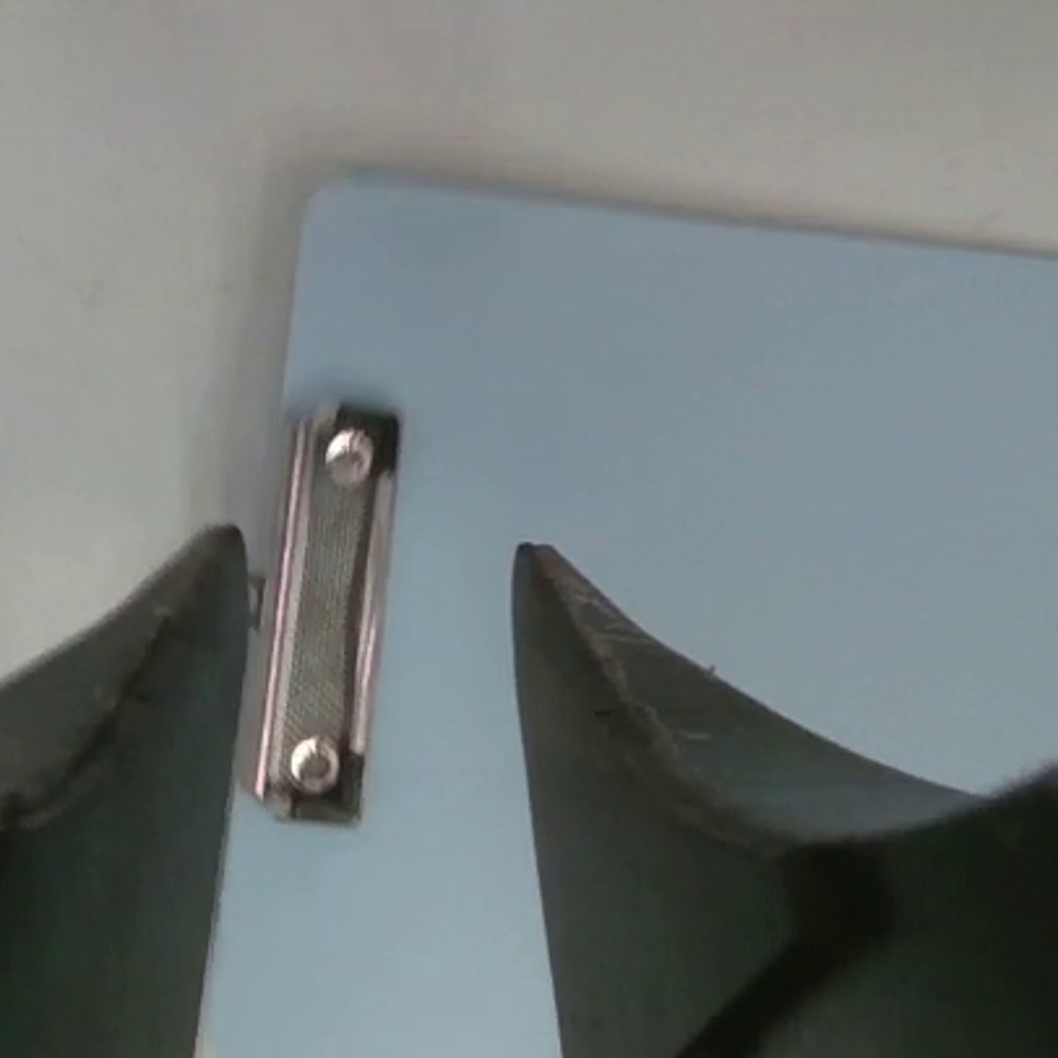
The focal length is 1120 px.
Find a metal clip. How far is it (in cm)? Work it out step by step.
Position in the image: (334, 530)
Endpoints: (304, 820), (344, 408)
Apparent span = √((344 − 304)² + (820 − 408)²) = 414 px
True span ≈ 9.9 cm
Distance from the camera = focal length × true span ÷ apparent span = 1120 × 9.9 ÷ 414 = 26.8 cm
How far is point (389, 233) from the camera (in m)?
0.31
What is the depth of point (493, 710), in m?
0.28
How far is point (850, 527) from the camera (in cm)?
28.7
